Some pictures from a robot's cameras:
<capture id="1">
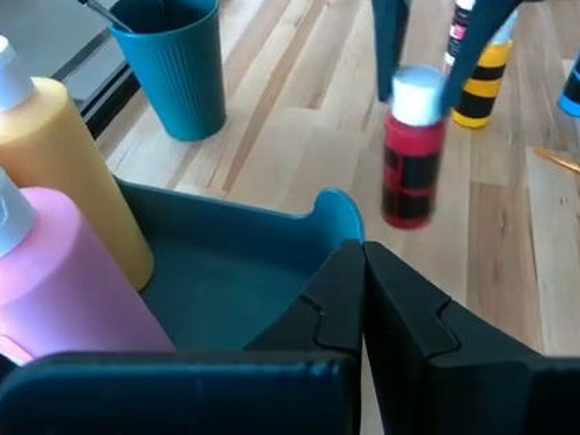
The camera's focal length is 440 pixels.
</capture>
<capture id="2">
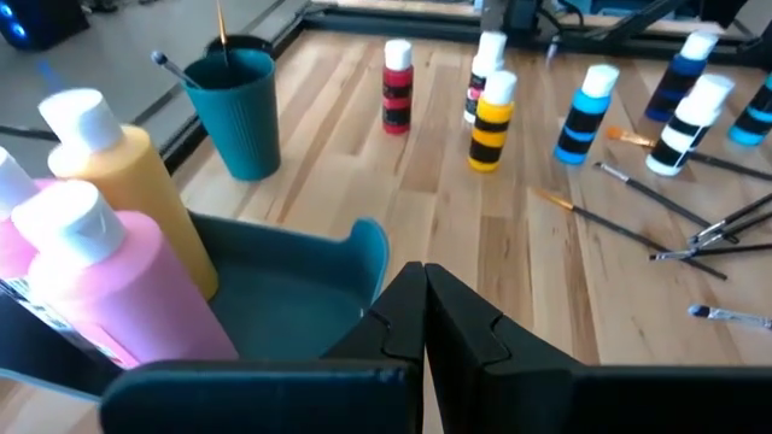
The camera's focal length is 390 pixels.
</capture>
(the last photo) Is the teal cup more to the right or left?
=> Left.
